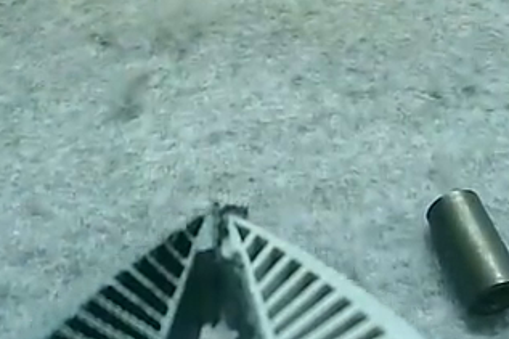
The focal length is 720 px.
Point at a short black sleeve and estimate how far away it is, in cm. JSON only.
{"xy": [476, 251], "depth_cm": 21.5}
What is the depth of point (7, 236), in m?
0.243
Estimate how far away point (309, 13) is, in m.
0.321
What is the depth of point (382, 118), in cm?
27.4
